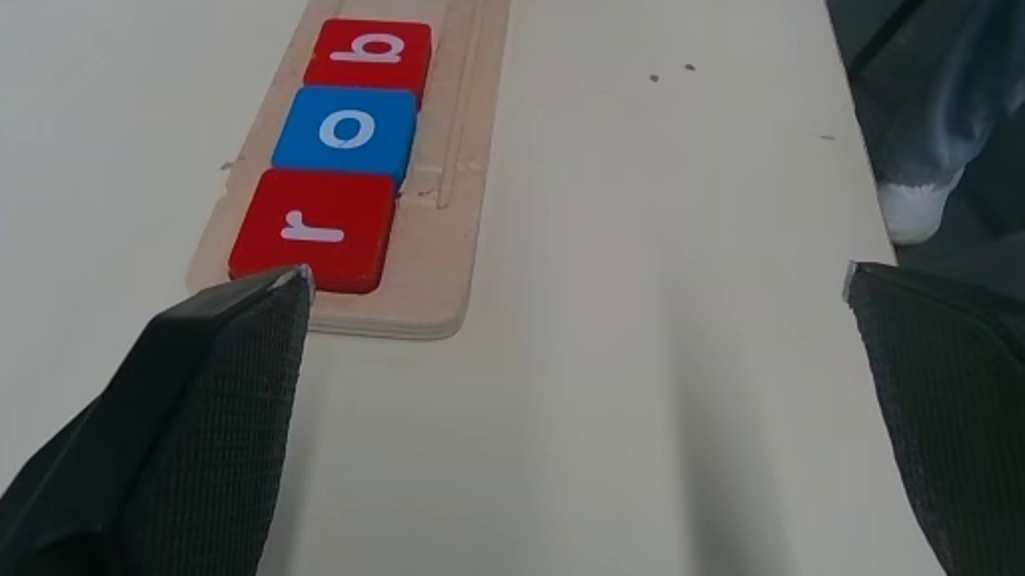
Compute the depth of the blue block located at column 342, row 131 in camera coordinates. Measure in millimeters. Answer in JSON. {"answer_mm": 222}
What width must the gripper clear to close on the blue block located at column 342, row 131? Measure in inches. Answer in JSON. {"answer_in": 1.4}
